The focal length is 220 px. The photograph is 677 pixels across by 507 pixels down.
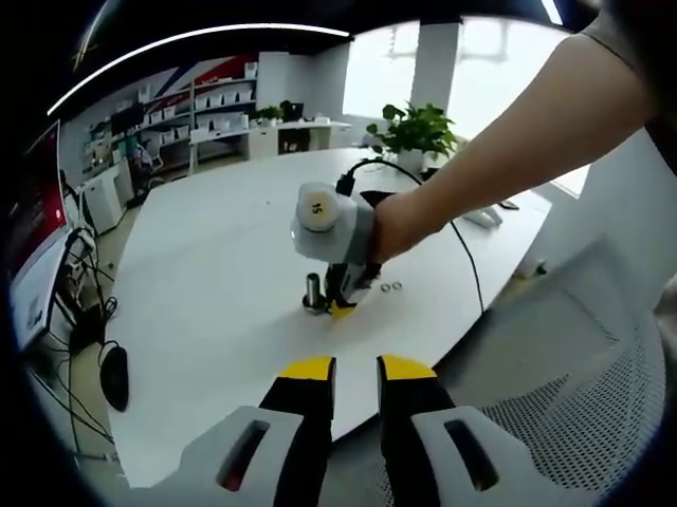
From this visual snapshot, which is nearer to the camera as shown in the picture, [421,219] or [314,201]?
[314,201]

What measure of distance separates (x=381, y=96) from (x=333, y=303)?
4.176m

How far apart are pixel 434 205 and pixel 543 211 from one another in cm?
133.3

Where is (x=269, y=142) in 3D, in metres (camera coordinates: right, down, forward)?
(-1.173, -1.621, 2.691)

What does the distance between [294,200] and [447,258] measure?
468 mm

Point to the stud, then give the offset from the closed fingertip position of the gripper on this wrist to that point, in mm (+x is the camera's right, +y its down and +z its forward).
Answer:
(313, 289), offset (-53, -5, 187)

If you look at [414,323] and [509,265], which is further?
[509,265]

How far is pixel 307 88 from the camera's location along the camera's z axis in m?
4.264

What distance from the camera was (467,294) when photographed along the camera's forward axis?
39.6 cm

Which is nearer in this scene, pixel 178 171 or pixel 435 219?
pixel 435 219

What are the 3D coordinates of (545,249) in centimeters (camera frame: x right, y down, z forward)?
(169.3, -6.9, 143.7)

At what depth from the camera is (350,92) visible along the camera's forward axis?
3655 mm

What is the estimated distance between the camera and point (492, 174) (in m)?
0.166

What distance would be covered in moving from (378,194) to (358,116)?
4.375 meters

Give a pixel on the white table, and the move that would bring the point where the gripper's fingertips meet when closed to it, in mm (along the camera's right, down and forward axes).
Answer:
(212, 275), offset (-271, -16, 250)

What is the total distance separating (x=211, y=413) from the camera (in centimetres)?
18.7

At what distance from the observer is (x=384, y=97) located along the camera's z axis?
3194 mm

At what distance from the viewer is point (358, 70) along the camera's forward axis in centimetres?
327.7

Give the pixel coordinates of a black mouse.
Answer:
(113, 376)

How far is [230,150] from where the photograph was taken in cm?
407.2
